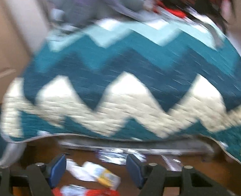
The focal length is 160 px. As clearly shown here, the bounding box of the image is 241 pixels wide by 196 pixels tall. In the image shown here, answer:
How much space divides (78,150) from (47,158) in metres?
0.155

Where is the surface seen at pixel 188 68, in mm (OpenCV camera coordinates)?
(140, -62, 313)

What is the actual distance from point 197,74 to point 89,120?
0.247 meters

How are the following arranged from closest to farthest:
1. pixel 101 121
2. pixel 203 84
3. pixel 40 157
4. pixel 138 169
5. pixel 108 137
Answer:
pixel 138 169 < pixel 203 84 < pixel 101 121 < pixel 108 137 < pixel 40 157

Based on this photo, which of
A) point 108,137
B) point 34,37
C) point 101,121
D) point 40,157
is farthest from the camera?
point 34,37

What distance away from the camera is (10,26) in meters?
0.604

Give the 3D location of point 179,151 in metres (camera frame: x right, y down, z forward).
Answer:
(0.197, 0.169, 0.491)

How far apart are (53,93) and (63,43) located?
8.93 inches

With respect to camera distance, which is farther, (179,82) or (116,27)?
(116,27)

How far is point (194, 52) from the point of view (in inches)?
13.70

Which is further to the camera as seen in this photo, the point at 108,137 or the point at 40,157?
the point at 40,157

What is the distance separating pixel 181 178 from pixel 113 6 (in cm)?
50.0

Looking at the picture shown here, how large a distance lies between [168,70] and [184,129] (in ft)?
0.461

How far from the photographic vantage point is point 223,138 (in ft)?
1.223

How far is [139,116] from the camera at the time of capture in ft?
1.069

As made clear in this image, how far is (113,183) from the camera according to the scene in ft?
1.622

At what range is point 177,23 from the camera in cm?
46.7

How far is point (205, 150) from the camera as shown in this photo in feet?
1.543

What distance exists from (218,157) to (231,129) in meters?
0.273

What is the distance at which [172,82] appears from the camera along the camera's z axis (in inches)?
11.59

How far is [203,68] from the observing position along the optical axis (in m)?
0.308

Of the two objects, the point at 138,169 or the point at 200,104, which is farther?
the point at 200,104

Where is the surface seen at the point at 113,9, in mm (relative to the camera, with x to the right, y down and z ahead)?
(-14, -284, 467)
